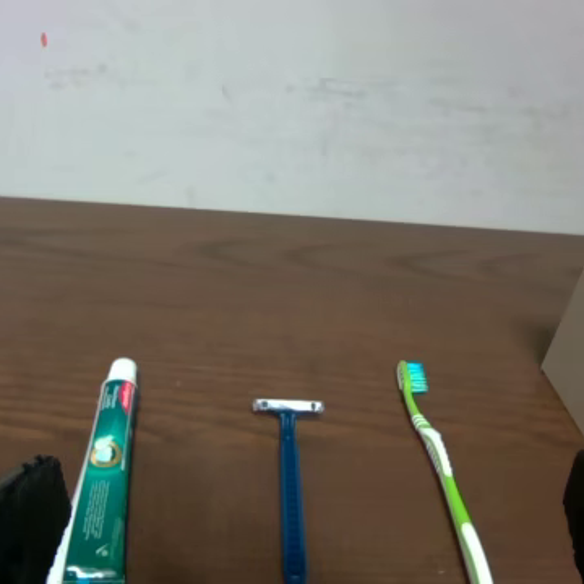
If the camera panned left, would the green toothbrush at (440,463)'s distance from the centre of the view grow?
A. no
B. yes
B
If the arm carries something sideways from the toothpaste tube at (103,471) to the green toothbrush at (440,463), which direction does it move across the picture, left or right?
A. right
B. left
A
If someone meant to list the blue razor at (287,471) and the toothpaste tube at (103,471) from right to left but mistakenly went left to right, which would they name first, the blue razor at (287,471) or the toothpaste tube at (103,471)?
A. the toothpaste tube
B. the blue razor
A
